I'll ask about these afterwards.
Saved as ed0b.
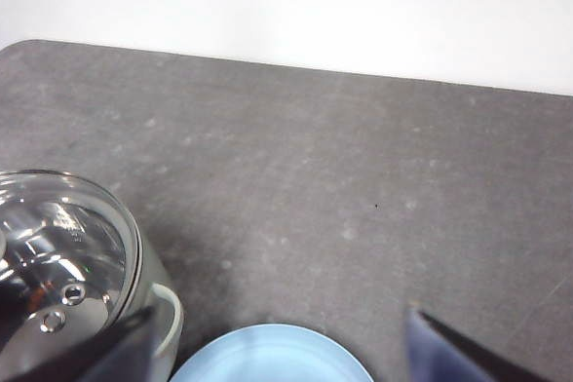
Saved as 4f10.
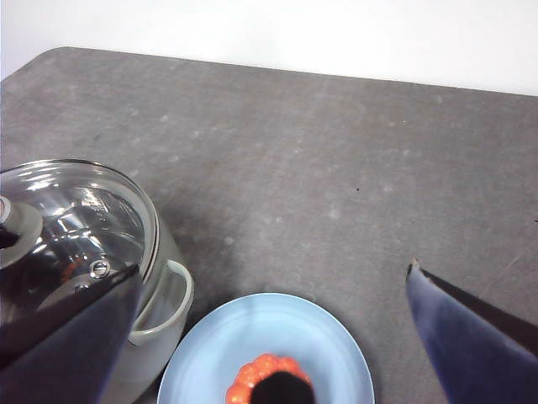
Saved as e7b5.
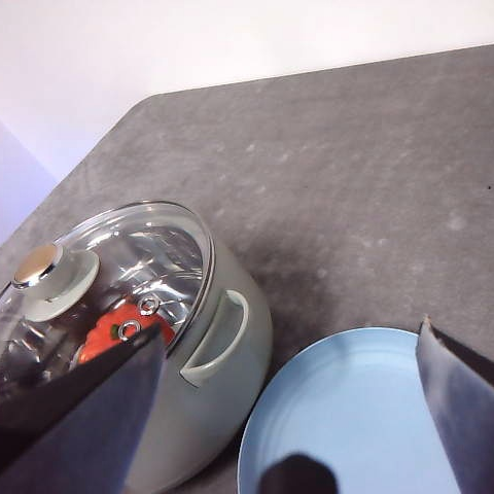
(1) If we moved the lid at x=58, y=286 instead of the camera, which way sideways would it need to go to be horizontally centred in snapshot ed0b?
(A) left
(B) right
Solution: B
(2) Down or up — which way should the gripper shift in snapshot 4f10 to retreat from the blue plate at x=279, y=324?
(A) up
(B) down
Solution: A
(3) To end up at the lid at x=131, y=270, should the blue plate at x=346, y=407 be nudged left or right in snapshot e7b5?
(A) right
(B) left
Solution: B
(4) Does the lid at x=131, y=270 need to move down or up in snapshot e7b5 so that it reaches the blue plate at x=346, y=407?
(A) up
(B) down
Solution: B
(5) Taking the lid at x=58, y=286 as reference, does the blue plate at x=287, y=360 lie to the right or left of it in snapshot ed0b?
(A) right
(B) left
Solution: A
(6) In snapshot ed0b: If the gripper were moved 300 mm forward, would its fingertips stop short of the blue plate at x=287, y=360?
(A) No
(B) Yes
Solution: A
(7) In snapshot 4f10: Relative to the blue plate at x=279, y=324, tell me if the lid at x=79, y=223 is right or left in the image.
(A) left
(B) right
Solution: A
